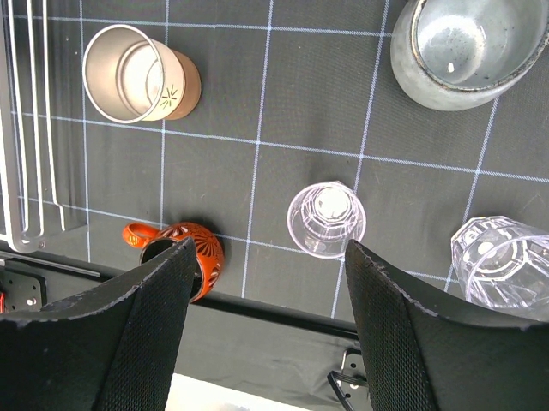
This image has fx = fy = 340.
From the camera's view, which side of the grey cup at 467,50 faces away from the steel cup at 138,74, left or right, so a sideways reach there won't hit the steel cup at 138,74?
right

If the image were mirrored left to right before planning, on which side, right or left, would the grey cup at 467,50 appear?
left

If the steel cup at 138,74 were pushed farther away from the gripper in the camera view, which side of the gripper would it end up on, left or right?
left

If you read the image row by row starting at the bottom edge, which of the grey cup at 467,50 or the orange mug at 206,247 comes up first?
the orange mug

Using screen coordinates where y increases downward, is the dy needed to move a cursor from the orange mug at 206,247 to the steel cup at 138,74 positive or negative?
negative

